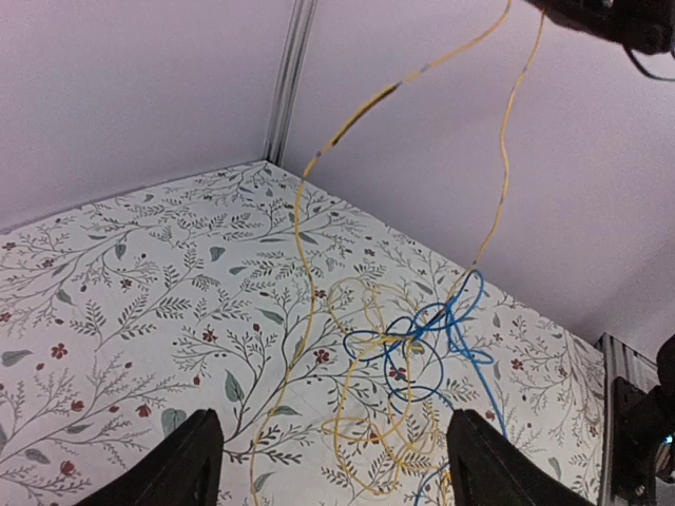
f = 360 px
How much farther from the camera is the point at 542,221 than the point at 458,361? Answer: 13.2 centimeters
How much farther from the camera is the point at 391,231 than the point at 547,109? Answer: 13.8 centimeters
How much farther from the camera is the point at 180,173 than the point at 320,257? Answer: 12.2 centimeters
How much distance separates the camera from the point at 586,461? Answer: 26.4 centimeters
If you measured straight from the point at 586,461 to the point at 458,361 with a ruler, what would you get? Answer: 18.9 centimeters
